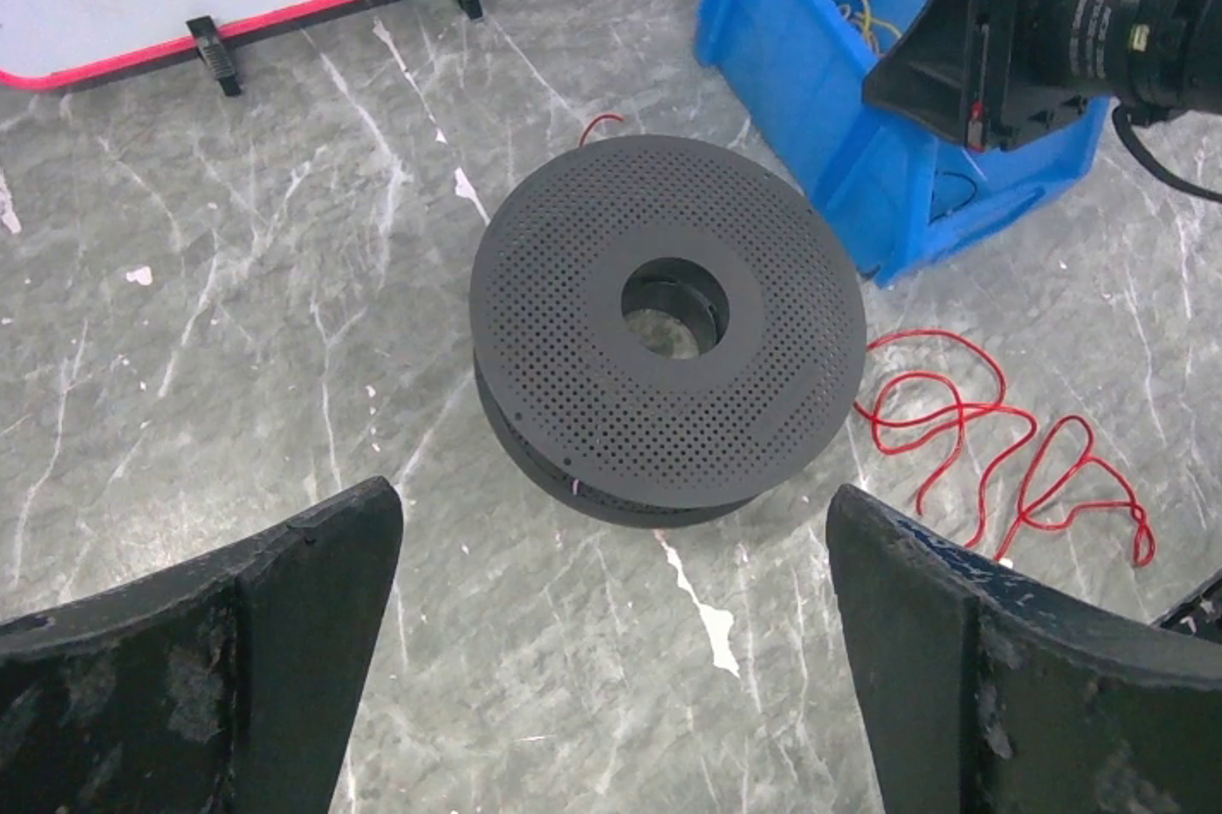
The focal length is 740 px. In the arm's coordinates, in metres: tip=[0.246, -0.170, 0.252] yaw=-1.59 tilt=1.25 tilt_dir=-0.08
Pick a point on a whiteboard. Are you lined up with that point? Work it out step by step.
Whiteboard: at (45, 40)
Spot straight below the gripper: (538, 604)
Error right in the image ≈ -0.273 m
Error up in the image ≈ 0.271 m
Image right, in the arm's axes = (cos(yaw), sin(yaw)) = (cos(-1.59), sin(-1.59)) = (-0.019, -1.000)
Image up, in the arm's axes = (-sin(yaw), cos(yaw)) = (1.000, -0.019)
Move = error right × image right + error up × image up = -0.273 × (-0.019, -1.000) + 0.271 × (1.000, -0.019) = (0.276, 0.268) m
Goal = tip + move = (0.246, -0.170) + (0.276, 0.268) = (0.522, 0.098) m
Distance to move = √(0.276² + 0.268²) = 0.385 m
Lined up (within 0.02 m)? 0.385 ≥ 0.02, so no
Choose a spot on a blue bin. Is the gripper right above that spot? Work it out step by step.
Blue bin: at (913, 196)
Spot straight below the gripper: (538, 604)
Error right in the image ≈ 0.178 m
Error up in the image ≈ 0.203 m
Image right, in the arm's axes = (cos(yaw), sin(yaw)) = (cos(-1.59), sin(-1.59)) = (-0.019, -1.000)
Image up, in the arm's axes = (-sin(yaw), cos(yaw)) = (1.000, -0.019)
Move = error right × image right + error up × image up = 0.178 × (-0.019, -1.000) + 0.203 × (1.000, -0.019) = (0.200, -0.182) m
Goal = tip + move = (0.246, -0.170) + (0.200, -0.182) = (0.446, -0.352) m
Distance to move = √(0.200² + (-0.182)²) = 0.270 m
Lined up (within 0.02 m)? 0.270 ≥ 0.02, so no
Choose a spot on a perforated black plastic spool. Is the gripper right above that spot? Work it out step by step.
Perforated black plastic spool: at (677, 435)
Spot straight below the gripper: (538, 604)
Error right in the image ≈ 0.056 m
Error up in the image ≈ 0.072 m
Image right, in the arm's axes = (cos(yaw), sin(yaw)) = (cos(-1.59), sin(-1.59)) = (-0.019, -1.000)
Image up, in the arm's axes = (-sin(yaw), cos(yaw)) = (1.000, -0.019)
Move = error right × image right + error up × image up = 0.056 × (-0.019, -1.000) + 0.072 × (1.000, -0.019) = (0.071, -0.057) m
Goal = tip + move = (0.246, -0.170) + (0.071, -0.057) = (0.317, -0.227) m
Distance to move = √(0.071² + (-0.057)²) = 0.091 m
Lined up (within 0.02 m)? 0.091 ≥ 0.02, so no
